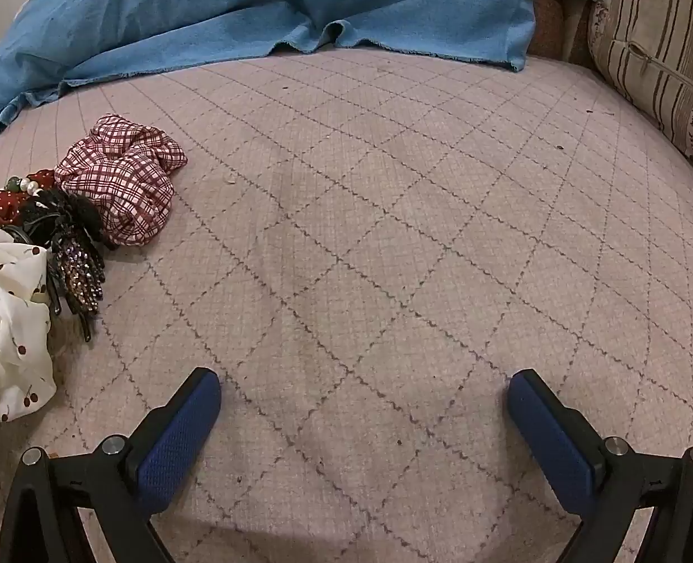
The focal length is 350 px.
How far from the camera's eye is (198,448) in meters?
0.09

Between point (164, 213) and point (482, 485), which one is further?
point (164, 213)

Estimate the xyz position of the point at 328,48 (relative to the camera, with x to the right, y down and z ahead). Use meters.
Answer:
(-0.023, -0.253, 0.310)

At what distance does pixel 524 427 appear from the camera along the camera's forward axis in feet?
0.29

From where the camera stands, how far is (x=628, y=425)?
8.9 centimetres

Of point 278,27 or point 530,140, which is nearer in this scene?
point 530,140

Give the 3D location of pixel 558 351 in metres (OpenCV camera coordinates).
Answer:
(0.081, 0.028, 0.112)

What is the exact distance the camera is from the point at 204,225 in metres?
0.15

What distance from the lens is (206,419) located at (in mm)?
95

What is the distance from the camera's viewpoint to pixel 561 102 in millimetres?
250

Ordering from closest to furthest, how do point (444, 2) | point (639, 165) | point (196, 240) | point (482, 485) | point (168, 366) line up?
point (482, 485)
point (168, 366)
point (196, 240)
point (639, 165)
point (444, 2)

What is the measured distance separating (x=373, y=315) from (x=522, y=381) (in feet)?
0.19

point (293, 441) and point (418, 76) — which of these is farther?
point (418, 76)

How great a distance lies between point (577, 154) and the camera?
0.19 metres

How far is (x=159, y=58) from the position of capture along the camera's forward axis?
31.1cm

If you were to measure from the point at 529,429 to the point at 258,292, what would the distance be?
0.11 meters

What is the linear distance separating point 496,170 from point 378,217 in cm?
8.2

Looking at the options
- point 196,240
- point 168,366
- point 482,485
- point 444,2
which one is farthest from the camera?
point 444,2

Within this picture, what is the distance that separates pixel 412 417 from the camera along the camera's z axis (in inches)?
4.05

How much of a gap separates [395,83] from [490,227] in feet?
0.56

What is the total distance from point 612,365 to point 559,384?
3.0 cm

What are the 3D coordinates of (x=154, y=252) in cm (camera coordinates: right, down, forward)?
(-9.2, -1.3, 14.6)

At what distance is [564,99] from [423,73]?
14.8 cm
